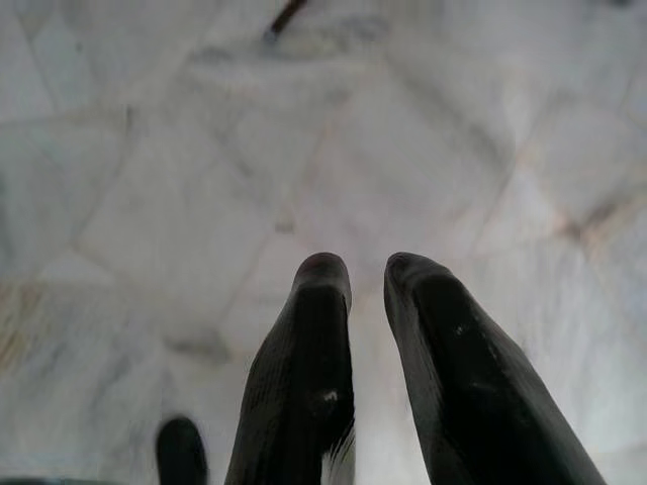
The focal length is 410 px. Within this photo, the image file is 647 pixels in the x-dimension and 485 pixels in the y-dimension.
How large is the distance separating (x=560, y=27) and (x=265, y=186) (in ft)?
2.175

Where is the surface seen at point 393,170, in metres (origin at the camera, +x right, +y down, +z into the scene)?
(0.131, -0.122, 0.727)

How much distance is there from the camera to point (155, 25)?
847 millimetres

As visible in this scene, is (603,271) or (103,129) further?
(103,129)

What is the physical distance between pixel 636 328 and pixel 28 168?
1132 millimetres

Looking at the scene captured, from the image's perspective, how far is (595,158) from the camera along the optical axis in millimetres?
718

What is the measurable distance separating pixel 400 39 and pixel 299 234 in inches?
17.60

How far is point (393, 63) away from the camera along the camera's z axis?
796mm

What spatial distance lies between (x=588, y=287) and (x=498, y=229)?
0.162m

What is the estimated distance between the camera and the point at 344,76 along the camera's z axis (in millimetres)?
795

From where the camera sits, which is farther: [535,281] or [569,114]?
[569,114]

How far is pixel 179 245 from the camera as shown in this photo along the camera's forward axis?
2.423 feet

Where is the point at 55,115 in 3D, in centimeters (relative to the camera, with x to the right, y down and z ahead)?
(-54.5, -25.3, 83.7)

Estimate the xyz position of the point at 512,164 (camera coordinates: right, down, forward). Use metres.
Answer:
(0.338, -0.131, 0.713)

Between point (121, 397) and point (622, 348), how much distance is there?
2.609ft

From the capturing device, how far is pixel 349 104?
0.780 metres

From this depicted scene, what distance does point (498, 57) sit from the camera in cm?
79.1

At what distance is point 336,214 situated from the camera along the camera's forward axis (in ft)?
2.319

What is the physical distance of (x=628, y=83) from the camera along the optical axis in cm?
77.1

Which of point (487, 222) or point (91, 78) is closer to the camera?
point (487, 222)

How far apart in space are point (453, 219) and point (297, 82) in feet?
1.316
